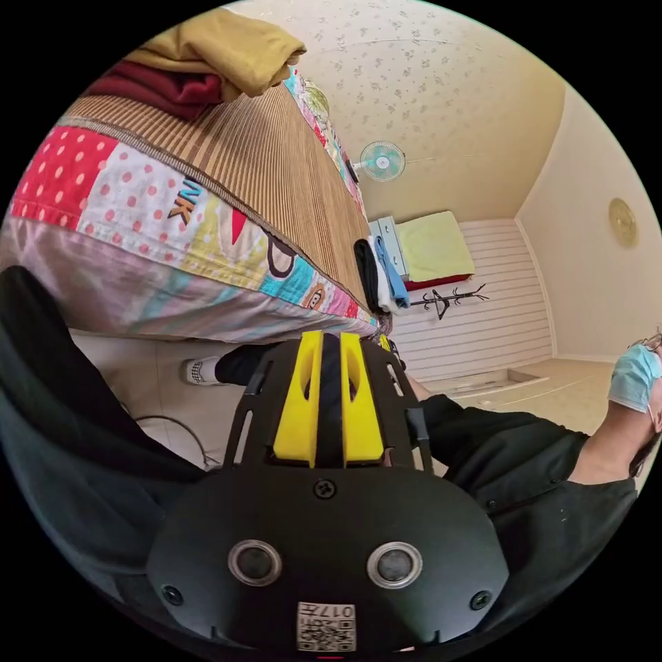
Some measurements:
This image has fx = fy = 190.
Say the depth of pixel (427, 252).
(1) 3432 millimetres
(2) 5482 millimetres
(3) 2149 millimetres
3

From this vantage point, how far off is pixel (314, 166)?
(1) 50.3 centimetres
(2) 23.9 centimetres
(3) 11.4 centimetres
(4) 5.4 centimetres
1

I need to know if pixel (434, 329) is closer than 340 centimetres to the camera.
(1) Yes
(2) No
1

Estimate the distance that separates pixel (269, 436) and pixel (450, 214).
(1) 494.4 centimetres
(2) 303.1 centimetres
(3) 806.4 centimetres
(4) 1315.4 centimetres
2

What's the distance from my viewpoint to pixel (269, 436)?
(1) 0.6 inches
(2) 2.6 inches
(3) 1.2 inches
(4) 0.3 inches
2

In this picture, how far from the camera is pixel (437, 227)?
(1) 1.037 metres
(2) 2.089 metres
2

